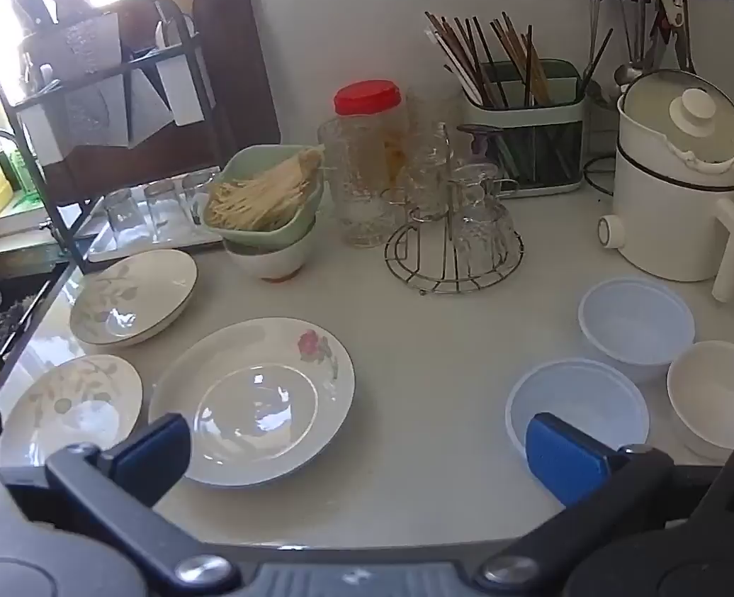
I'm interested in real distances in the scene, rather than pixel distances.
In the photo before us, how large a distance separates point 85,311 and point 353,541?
1.543 feet

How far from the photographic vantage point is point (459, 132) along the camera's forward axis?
0.62m

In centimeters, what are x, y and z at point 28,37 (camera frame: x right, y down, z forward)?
(-42.9, -32.9, 50.3)

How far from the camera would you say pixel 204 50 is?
2.073 feet

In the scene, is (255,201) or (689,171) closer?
(689,171)

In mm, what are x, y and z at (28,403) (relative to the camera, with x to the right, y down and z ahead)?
(-385, 121, 501)

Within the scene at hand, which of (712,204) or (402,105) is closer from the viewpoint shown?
(712,204)

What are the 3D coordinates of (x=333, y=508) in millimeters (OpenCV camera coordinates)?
(-27, 171, 405)

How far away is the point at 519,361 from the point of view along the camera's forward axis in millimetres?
495

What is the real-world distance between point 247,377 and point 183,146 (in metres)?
0.34

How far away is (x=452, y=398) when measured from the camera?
1.554ft

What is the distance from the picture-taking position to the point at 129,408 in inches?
19.25

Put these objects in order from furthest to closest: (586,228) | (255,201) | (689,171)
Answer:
1. (586,228)
2. (255,201)
3. (689,171)

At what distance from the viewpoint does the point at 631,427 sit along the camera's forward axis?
0.38 meters

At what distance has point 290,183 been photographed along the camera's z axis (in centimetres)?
54.8

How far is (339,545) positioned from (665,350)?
0.36 meters

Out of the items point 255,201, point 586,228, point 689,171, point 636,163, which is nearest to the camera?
point 689,171

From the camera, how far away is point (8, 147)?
2.672 feet

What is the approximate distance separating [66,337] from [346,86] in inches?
20.90

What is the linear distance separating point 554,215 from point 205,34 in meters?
0.53

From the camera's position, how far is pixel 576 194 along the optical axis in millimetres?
700

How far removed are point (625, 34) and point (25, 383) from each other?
94.2cm

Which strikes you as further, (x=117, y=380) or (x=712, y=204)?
(x=117, y=380)
